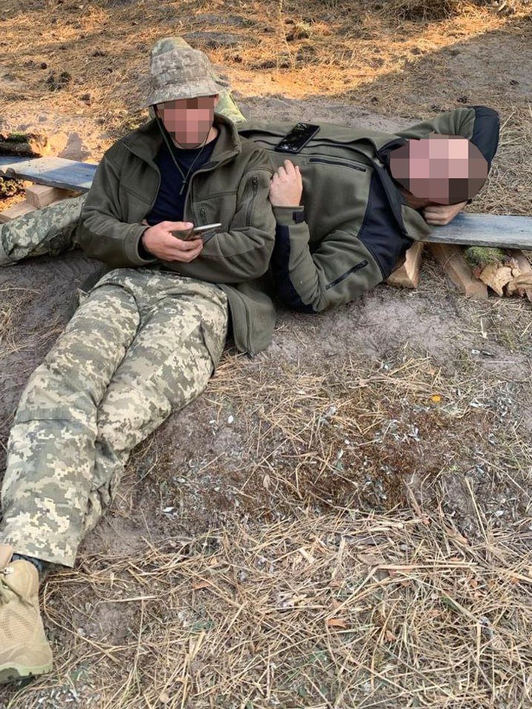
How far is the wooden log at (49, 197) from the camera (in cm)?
400.0
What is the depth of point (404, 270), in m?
3.268
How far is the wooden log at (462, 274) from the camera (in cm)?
332.6
